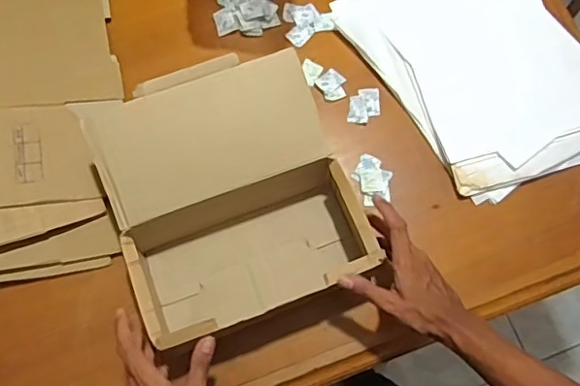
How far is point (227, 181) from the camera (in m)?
0.623
